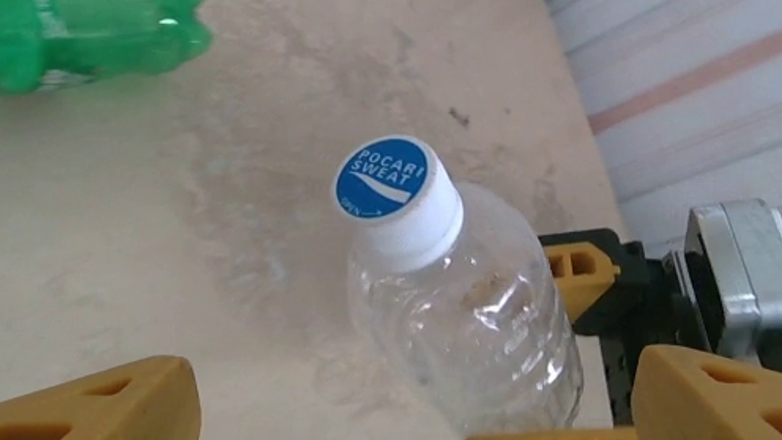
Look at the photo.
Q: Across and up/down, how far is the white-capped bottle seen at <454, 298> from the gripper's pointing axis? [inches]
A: right by 0.5 inches, down by 1.6 inches
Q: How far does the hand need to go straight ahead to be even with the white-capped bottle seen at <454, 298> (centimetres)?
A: 6.6 centimetres
